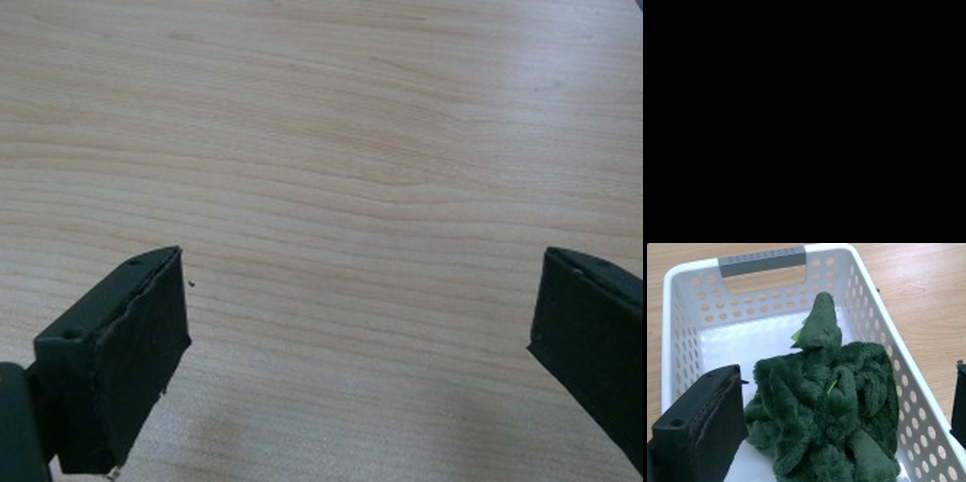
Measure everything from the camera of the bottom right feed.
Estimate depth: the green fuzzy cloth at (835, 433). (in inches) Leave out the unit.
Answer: 7.1
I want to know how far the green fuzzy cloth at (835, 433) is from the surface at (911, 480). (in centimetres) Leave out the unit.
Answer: 10.6
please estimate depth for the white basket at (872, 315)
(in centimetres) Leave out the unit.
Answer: 26.8
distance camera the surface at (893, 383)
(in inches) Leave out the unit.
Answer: 9.6
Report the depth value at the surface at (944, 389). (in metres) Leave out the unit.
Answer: 0.295
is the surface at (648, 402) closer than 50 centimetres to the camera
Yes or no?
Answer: yes
